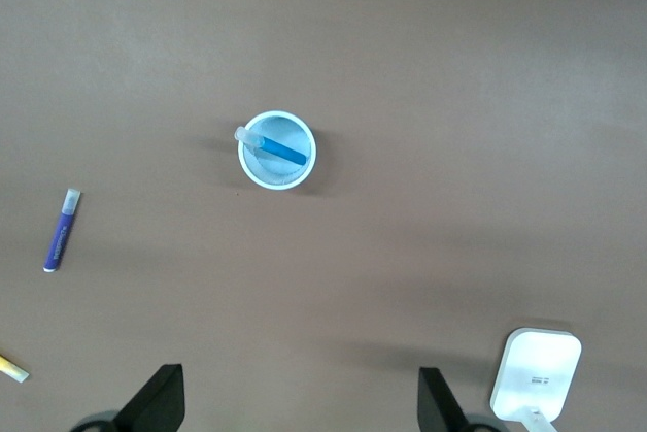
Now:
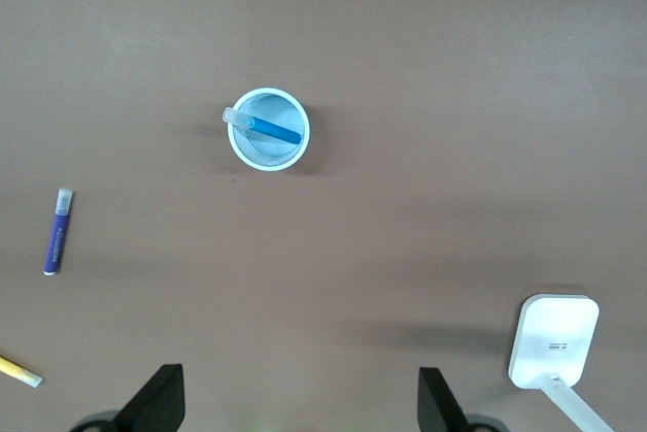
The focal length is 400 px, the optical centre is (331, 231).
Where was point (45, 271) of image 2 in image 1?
[45, 268]
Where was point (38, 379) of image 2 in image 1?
[25, 375]
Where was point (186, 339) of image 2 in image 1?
[177, 346]
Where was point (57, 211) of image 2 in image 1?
[63, 210]
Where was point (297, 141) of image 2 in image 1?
[302, 163]
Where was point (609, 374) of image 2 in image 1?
[588, 412]
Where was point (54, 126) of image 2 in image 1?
[70, 128]
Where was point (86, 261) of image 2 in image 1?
[86, 261]
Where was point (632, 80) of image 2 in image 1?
[622, 131]
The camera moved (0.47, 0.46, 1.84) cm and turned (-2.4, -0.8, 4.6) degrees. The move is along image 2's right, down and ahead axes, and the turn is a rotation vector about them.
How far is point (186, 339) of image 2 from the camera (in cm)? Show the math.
Match in image 1: (177, 346)
Lens distortion: small
Without the rotation = (177, 346) rotated by (2.4, 0.8, -4.6) degrees = (194, 339)
Disparity in x = 194 - 186 = 8 px, too small to triangulate
Estimated depth ≈ 62.0 cm
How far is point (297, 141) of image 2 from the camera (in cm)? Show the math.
Match in image 1: (302, 163)
Lens distortion: small
Without the rotation = (302, 163) rotated by (2.4, 0.8, -4.6) degrees = (301, 148)
Disparity in y = 148 - 141 = 7 px, too small to triangulate
Estimated depth ≈ 51.5 cm
